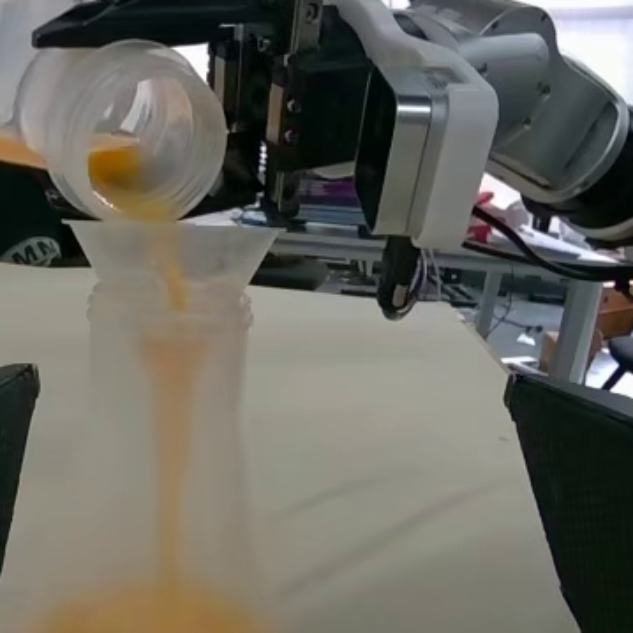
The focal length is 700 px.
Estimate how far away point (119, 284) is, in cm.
18.2
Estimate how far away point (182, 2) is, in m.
0.190
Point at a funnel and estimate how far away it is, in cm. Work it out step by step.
Pixel: (221, 256)
Edges: (83, 249), (261, 260)
Apparent size = sqrt((261 - 83)**2 + (260 - 249)**2) = 178 px
Actual size ~ 4.6 cm
Depth = focal length * actual size / apparent size = 700 * 4.6 / 178 = 18.1 cm
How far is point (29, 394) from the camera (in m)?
0.099
